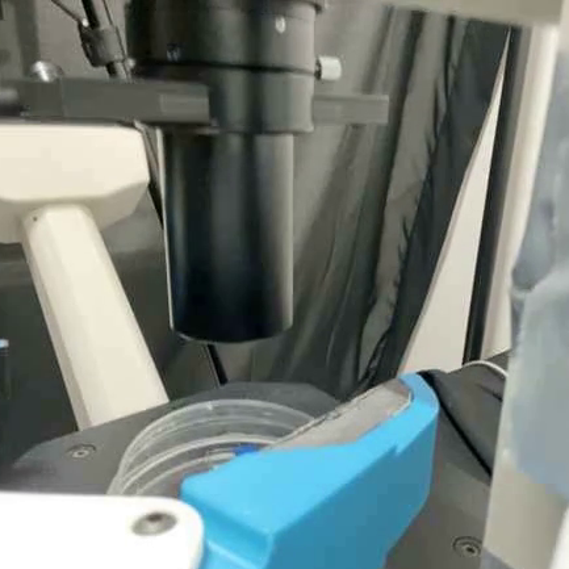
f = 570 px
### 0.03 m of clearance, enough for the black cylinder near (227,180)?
No

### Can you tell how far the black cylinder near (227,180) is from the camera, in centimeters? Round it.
Roughly 19 cm from the viewpoint.

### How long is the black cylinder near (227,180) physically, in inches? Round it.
Approximately 3 in.

